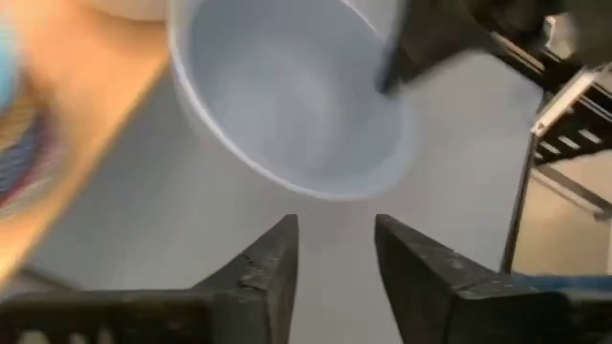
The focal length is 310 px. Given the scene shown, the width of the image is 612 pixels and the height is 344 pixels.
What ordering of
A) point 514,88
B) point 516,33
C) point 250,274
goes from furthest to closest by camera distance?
point 514,88 → point 516,33 → point 250,274

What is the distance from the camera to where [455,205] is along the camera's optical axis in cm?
49.5

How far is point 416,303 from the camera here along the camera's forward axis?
7.5 cm

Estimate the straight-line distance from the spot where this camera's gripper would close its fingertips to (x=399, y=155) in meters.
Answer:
0.112

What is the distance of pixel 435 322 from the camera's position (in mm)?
66

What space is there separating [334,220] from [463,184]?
23.8cm

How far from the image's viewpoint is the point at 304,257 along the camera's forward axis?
0.406 metres

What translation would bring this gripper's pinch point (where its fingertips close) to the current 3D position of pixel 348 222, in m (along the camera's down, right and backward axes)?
(0.047, 0.046, -0.324)

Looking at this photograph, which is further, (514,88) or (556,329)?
(514,88)

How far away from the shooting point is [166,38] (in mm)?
256

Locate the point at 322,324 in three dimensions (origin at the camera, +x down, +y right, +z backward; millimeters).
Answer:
(192, 18, -396)

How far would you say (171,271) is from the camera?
0.357 meters

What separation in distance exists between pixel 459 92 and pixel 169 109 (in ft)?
1.555

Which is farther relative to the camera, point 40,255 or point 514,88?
point 514,88

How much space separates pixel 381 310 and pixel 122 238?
0.339m

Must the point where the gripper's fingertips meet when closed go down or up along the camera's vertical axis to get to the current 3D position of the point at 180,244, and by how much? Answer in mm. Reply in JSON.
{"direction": "down", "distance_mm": 63}

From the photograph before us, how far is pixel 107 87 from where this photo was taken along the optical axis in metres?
0.233

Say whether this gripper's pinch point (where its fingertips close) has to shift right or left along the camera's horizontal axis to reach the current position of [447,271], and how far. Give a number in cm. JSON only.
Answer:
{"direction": "right", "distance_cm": 1.9}

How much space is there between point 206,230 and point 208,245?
0.058ft

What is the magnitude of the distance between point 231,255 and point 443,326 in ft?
1.135

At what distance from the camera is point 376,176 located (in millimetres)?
197

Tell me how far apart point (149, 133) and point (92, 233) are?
13.1 centimetres

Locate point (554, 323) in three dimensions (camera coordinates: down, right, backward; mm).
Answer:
(18, 30, -38)

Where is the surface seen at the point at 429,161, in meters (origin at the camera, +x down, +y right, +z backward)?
(-0.021, 0.195, -0.497)

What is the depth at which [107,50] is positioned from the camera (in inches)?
9.40

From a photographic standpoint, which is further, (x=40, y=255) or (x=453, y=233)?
(x=453, y=233)

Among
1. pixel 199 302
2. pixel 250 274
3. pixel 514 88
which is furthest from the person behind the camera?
pixel 514 88
